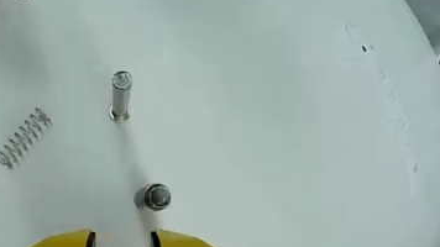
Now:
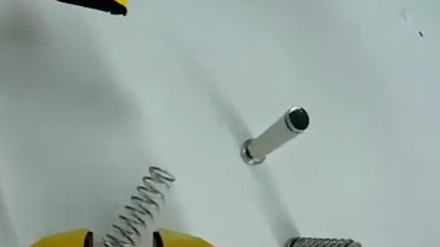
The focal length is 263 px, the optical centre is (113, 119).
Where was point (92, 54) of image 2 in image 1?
[24, 27]
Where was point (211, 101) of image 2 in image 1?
[102, 68]
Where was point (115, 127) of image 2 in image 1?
[27, 79]
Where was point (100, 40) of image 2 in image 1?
[33, 16]
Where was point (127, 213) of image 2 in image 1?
[23, 140]
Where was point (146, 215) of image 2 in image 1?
[36, 143]
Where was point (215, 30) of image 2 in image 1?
[124, 15]
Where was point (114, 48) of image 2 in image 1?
[41, 23]
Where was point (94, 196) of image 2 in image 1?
[3, 126]
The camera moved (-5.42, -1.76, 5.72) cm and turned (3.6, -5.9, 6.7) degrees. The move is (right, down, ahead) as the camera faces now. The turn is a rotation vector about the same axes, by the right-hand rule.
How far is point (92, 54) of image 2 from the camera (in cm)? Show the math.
Match in image 1: (24, 27)
Lens distortion: too large to triangulate
Depth: about 18.6 cm
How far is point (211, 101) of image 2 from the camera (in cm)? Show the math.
Match in image 1: (102, 68)
Lens distortion: too large to triangulate
Depth: about 16.1 cm
